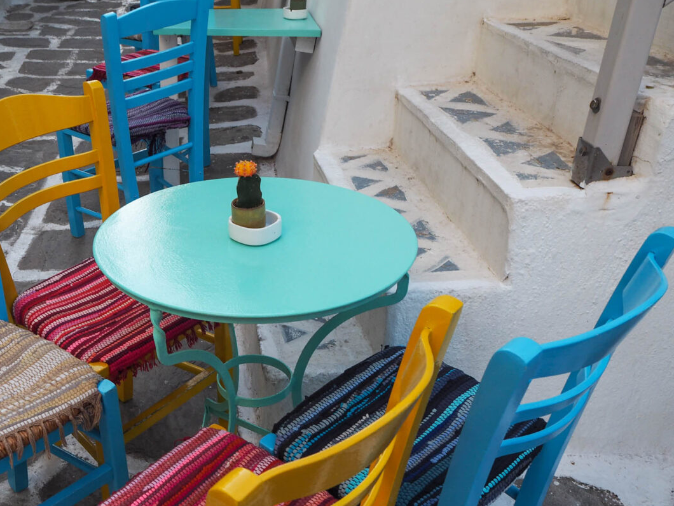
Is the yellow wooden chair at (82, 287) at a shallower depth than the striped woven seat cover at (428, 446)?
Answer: no
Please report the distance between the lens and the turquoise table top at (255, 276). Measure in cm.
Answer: about 160.2 cm
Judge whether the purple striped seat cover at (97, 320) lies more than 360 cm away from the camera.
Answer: no
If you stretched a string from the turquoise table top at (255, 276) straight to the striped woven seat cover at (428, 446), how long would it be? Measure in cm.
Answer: about 38.8 cm
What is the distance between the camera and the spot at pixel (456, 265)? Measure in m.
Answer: about 1.987 m
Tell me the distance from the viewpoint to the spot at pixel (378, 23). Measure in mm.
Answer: about 2411 mm
